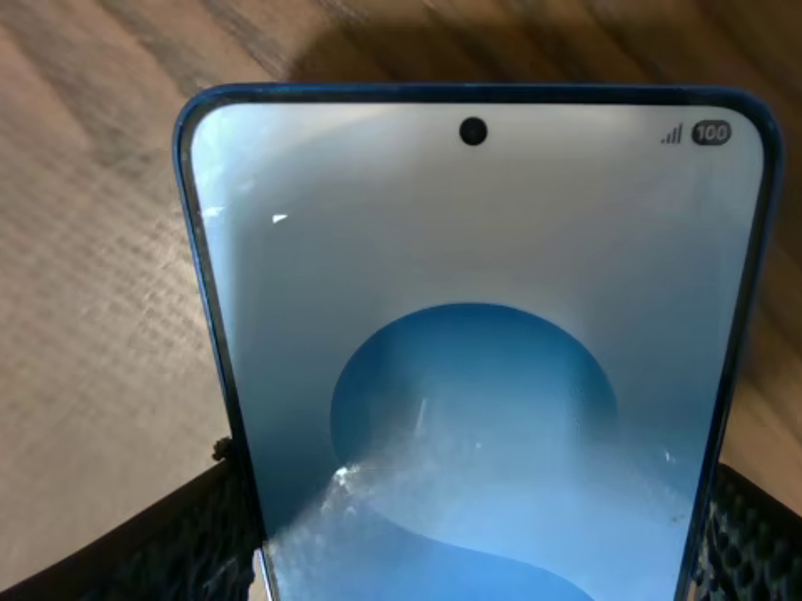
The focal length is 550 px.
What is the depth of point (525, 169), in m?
0.065
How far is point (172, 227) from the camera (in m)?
0.094
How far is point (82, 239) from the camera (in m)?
0.095
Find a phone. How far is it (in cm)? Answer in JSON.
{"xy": [478, 244], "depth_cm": 6.8}
